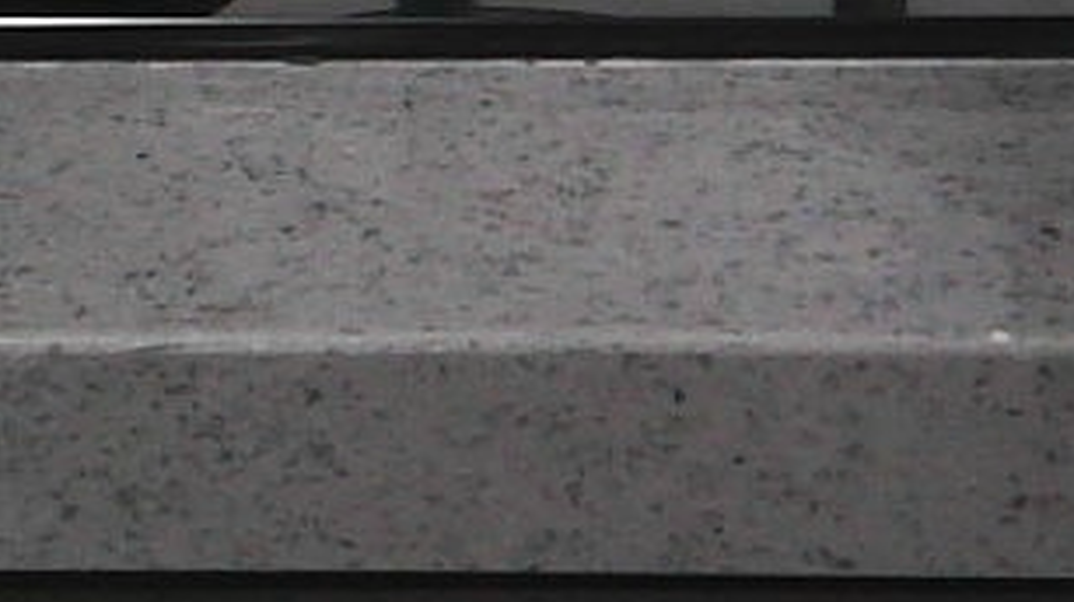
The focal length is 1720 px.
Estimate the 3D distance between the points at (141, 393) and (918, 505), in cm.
10.9
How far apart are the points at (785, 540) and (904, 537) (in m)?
0.017
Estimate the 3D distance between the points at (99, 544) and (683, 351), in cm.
8.9
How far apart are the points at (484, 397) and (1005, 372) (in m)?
0.071
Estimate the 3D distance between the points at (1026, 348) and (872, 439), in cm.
2.5
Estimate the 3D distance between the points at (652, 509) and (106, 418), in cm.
7.7
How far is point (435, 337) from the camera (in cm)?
23.4
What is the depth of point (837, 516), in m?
0.243
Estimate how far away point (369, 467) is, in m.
0.241
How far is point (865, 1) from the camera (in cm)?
36.1
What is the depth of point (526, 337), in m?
0.234
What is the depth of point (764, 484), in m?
0.241
